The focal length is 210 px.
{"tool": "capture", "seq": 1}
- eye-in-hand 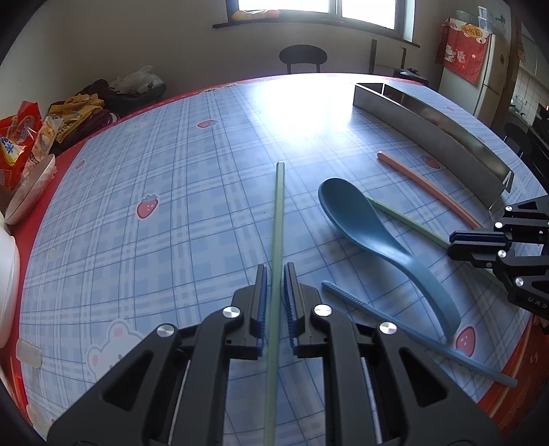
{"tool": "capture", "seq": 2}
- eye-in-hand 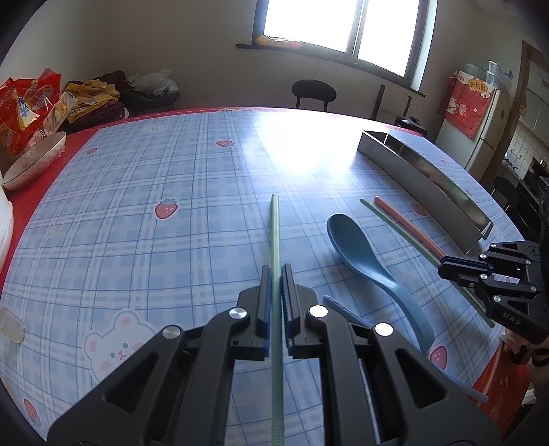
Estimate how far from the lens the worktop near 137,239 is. I'd estimate 16.1 cm.
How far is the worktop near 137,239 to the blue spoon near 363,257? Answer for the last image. 20.1 cm
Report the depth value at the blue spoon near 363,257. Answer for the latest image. The camera is 16.8 cm from the blue spoon near 363,257.
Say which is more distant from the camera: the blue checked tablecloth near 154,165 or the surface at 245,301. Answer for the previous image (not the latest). The blue checked tablecloth near 154,165 is the farther one.
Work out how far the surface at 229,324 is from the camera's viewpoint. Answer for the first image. Its depth is about 7.2 cm.
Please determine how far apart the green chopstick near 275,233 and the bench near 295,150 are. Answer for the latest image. About 19.2 cm apart.
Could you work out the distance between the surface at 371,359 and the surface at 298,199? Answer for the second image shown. Approximately 18.4 cm.
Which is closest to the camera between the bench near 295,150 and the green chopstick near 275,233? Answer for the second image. Looks like the green chopstick.
